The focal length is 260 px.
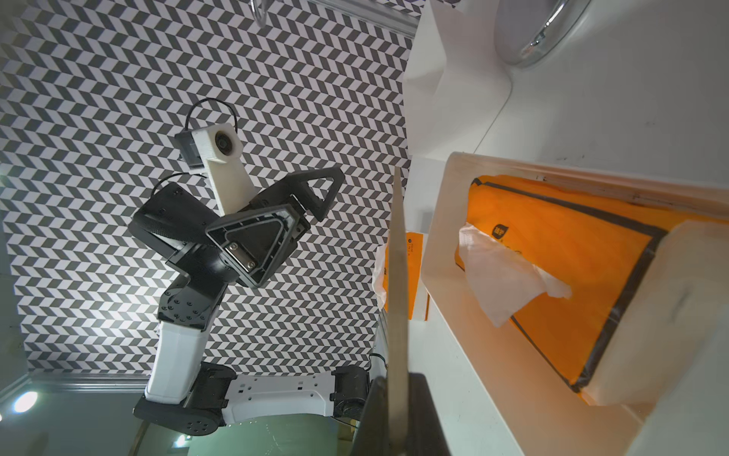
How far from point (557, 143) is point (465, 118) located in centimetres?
13.9

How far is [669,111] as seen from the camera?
0.159 m

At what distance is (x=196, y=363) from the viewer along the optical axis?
0.384 meters

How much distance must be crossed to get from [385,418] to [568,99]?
0.284 metres

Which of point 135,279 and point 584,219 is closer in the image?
point 584,219

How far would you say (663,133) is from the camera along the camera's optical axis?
161 millimetres

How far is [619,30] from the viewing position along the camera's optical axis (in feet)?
0.641

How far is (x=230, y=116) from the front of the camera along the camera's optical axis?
0.584 meters

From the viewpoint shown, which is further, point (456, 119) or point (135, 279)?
point (135, 279)

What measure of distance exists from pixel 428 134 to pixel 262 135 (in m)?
0.439

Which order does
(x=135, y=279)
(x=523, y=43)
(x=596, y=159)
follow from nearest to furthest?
(x=596, y=159) < (x=523, y=43) < (x=135, y=279)

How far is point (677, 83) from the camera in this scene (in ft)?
0.515

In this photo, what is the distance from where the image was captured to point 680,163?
0.498ft

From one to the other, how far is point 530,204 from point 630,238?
0.056m

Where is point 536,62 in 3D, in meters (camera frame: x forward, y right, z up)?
(0.274, 0.168, 0.176)

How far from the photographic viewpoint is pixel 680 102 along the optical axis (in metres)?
0.155

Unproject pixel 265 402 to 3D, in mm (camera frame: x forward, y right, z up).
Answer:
(460, -209, -279)

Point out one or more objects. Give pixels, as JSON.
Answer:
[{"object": "white tissue", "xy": [502, 276]}]
